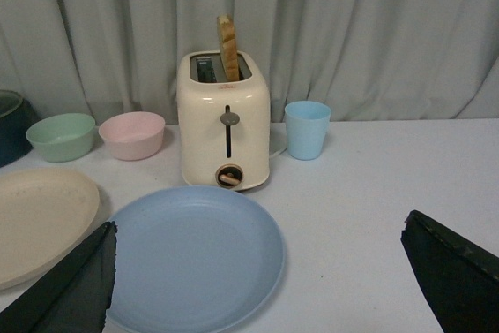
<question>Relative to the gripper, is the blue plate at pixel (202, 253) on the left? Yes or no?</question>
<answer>Yes</answer>
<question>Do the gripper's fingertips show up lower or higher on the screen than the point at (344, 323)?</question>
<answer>The gripper's fingertips are higher in the photo.</answer>
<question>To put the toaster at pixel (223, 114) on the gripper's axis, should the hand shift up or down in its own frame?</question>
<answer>For pointing at the toaster at pixel (223, 114), the required vertical shift in the tool frame is down.</answer>
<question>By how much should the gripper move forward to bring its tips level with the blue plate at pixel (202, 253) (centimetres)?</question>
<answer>The blue plate at pixel (202, 253) is 22.7 centimetres ahead.</answer>
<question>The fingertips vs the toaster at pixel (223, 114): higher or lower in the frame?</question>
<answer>In the frame, the fingertips appear lower than the toaster at pixel (223, 114).</answer>
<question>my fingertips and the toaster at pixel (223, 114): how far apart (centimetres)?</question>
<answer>It measures 35.8 centimetres.</answer>
